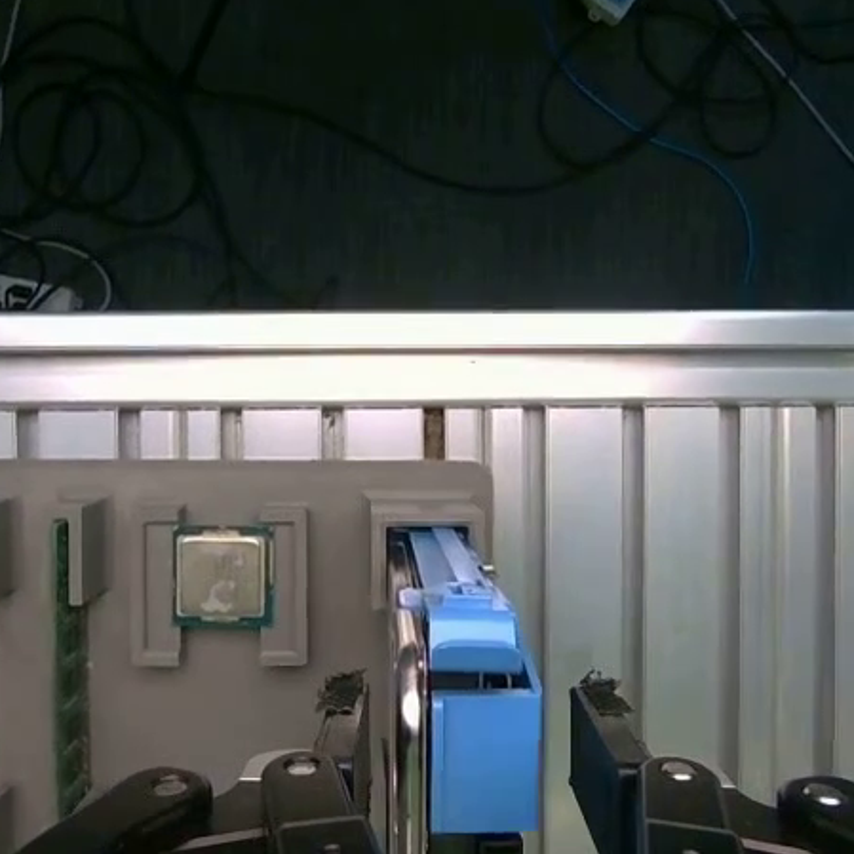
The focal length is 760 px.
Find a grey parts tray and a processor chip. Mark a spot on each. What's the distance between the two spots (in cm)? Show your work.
Grey parts tray: pixel (86, 685), depth ≈ 28.1 cm
Processor chip: pixel (221, 565), depth ≈ 27.3 cm
Difference in the image plane ≈ 7.1 cm
Depth difference = 28.1 - 27.3 = 0.8 cm
Total distance = √(difference in the image plane² + depth difference²) = √(7.1² + 0.8²) = 7.1 cm
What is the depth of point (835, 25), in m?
1.129
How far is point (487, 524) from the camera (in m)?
0.293
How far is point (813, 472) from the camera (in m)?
0.301
